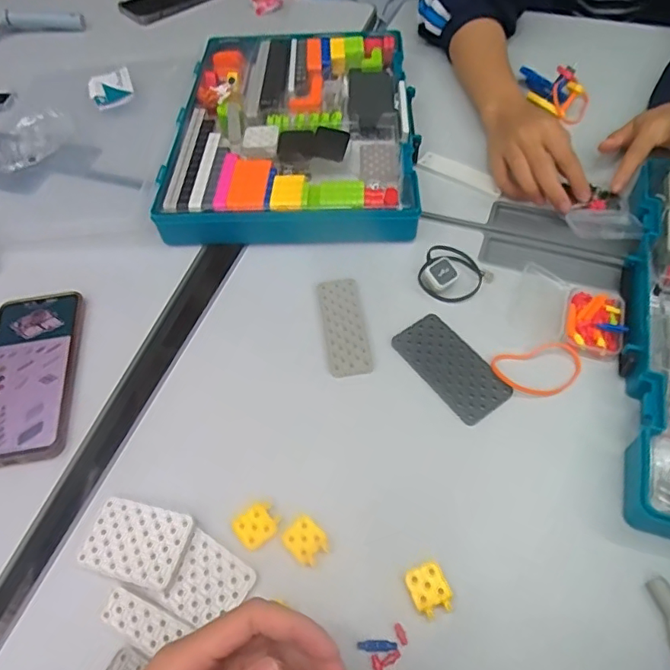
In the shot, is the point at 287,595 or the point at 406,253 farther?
the point at 406,253

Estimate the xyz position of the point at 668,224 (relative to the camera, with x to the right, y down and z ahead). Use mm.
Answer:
(292, -96, 462)

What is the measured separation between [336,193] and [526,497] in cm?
31.6

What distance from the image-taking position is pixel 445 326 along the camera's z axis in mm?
463

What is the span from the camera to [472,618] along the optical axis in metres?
0.335

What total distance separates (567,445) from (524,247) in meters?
0.205

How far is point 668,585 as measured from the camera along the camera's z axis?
339mm

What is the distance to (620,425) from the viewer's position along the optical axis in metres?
0.401

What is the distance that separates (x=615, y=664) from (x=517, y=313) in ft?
0.850

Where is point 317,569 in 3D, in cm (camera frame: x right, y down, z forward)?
(-1.2, 15.9, 35.8)

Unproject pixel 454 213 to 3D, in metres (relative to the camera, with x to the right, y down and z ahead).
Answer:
(0.122, -0.124, 0.541)

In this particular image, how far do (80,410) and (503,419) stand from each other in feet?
1.110

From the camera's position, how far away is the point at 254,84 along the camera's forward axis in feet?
2.089

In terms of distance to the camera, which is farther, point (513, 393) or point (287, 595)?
point (513, 393)

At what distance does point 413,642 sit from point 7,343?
0.403m

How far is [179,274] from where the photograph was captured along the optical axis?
1.686 ft

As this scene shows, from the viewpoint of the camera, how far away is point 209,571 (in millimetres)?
362

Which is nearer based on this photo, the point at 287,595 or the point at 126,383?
the point at 287,595

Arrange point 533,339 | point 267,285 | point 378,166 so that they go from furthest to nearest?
point 378,166
point 267,285
point 533,339

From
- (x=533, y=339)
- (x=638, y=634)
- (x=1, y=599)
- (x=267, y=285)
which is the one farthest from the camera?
(x=267, y=285)

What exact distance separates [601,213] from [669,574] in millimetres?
328

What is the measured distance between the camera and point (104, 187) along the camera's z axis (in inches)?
21.88

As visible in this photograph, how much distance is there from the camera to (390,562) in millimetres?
356
